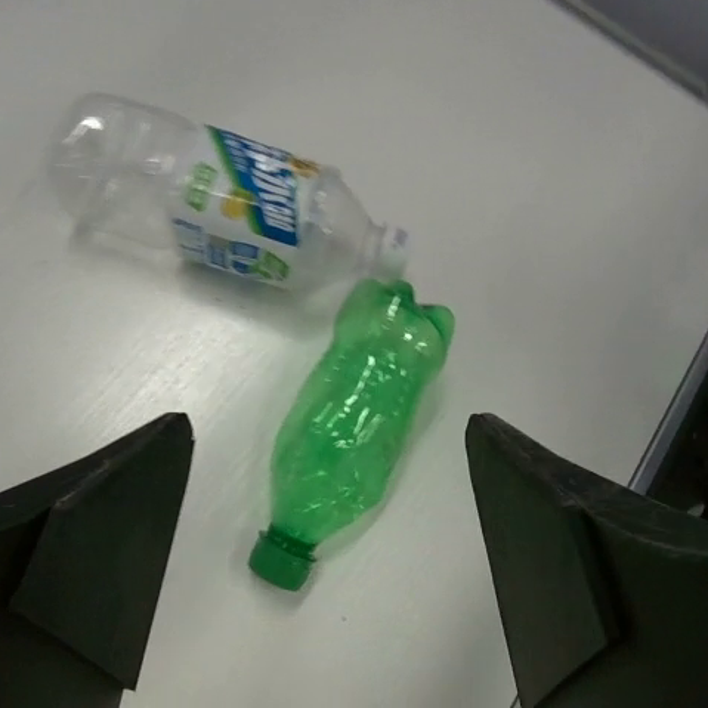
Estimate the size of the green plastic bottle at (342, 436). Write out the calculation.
Actual size: about 15.7 cm
Edge pixels: (276, 585), (410, 288)
Size in the image = sqrt((410 - 276)^2 + (585 - 288)^2) = 326 px
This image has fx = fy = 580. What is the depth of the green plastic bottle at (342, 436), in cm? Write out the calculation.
Distance from the camera = focal length * actual size / size in the image = 580 * 15.7 / 326 = 27.9 cm
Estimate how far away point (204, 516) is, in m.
0.298
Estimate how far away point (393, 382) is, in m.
0.287
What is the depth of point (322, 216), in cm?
29.8
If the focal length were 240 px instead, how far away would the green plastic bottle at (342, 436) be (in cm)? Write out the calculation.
Distance from the camera = focal length * actual size / size in the image = 240 * 15.7 / 326 = 11.6 cm
